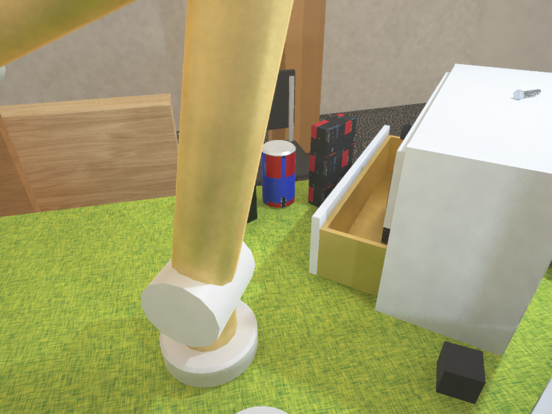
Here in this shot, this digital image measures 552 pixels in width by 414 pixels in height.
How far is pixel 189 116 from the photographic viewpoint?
0.929 feet

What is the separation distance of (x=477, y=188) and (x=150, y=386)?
42.4 cm

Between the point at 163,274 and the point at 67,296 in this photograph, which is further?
the point at 67,296

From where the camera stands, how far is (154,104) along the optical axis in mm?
1386

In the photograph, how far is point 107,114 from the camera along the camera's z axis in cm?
135.8

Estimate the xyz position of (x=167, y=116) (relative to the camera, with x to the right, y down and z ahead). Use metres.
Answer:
(-0.402, -0.333, 1.410)

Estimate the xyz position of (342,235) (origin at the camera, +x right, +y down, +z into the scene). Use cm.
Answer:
(9.2, 3.9, 52.4)

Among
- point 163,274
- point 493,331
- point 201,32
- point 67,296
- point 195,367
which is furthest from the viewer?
point 67,296

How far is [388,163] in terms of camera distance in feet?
2.77

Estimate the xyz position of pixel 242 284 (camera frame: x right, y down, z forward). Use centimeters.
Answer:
(-3.8, 8.7, 42.8)

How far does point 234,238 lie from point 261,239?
0.32 m

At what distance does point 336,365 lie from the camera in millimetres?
467

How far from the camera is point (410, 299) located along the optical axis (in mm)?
499

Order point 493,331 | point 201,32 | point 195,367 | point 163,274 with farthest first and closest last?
point 493,331 > point 195,367 > point 163,274 > point 201,32

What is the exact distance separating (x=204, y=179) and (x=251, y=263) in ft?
0.56

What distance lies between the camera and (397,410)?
1.375 ft

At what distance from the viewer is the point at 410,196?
1.404 feet

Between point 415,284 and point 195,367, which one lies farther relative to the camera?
point 415,284

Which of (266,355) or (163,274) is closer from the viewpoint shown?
(163,274)

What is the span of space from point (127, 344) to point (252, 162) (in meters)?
0.33

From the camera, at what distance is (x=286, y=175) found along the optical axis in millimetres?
716

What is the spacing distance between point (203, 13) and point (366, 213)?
543 mm

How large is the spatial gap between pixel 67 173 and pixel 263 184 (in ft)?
3.41
